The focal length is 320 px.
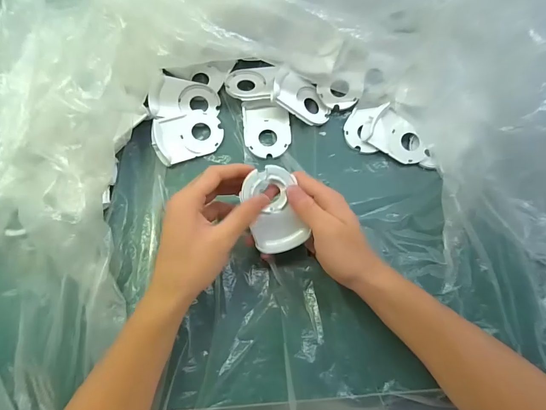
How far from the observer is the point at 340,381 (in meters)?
0.308

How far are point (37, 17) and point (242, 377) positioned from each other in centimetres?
38.6

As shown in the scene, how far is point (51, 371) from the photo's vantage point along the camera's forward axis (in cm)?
28.1

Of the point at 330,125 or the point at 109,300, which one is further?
the point at 330,125

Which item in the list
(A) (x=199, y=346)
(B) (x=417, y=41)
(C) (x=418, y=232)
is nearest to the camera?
(A) (x=199, y=346)

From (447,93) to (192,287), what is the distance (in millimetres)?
364

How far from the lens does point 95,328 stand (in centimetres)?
30.7

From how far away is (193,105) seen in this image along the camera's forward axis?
405 millimetres

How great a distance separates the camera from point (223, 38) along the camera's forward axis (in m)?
0.329

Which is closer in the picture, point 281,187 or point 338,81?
point 281,187

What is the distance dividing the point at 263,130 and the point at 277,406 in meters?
0.301

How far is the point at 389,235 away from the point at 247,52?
0.255m

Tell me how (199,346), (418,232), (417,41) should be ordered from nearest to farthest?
(199,346), (418,232), (417,41)

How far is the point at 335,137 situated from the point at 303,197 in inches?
5.79

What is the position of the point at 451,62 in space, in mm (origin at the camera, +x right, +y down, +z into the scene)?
(212, -168, 375)

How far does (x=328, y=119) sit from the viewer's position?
408mm

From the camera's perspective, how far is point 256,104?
402 millimetres

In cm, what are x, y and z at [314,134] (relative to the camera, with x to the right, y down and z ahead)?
(5.1, -8.8, 39.6)

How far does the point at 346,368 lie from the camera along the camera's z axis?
0.312 m

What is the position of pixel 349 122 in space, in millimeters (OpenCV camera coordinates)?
(98, -107, 407)

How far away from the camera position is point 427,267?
339 millimetres

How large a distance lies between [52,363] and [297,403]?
0.226m

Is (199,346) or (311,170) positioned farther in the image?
(311,170)
